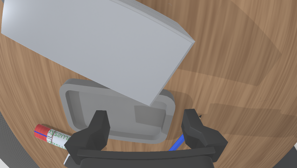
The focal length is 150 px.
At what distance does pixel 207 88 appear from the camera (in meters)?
0.14

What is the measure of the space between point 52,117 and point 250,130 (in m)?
0.27

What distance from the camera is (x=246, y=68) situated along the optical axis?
0.12m

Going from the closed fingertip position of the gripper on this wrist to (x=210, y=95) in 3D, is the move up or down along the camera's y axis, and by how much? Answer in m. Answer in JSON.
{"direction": "up", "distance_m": 0.022}

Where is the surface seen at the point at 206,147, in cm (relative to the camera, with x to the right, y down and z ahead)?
(4.0, 4.4, 9.3)

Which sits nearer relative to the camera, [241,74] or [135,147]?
[241,74]

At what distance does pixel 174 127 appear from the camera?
16.4 cm

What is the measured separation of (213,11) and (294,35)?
4.00 inches

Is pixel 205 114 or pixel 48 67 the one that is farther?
pixel 205 114

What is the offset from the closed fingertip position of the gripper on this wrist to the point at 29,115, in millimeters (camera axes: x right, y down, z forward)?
(-174, 14, 38)

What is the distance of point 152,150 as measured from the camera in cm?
19.0

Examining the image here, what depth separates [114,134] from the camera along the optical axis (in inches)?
6.40

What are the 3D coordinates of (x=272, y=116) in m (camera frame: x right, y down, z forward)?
(0.169, 0.044, 0.155)

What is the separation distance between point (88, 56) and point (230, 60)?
0.375ft

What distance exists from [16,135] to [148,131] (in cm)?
27.9

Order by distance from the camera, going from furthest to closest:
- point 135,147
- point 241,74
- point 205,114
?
point 135,147 > point 205,114 > point 241,74

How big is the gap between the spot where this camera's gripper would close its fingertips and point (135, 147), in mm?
77

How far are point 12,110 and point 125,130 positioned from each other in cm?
19.4

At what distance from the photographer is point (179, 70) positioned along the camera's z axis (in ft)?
0.42

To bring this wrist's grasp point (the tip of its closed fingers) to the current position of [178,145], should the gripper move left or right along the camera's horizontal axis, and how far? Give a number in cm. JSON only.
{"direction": "right", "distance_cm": 3.9}

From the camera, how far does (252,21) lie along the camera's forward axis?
10.0 cm

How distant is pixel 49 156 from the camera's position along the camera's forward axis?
234 millimetres

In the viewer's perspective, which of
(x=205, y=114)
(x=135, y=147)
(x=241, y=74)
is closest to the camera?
(x=241, y=74)

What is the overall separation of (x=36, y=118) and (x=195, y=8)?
23.6 centimetres

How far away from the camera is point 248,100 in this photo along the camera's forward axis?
0.14 meters

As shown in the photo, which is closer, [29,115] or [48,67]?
[48,67]

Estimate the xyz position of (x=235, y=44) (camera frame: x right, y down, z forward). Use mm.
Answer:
(74, -34, 112)
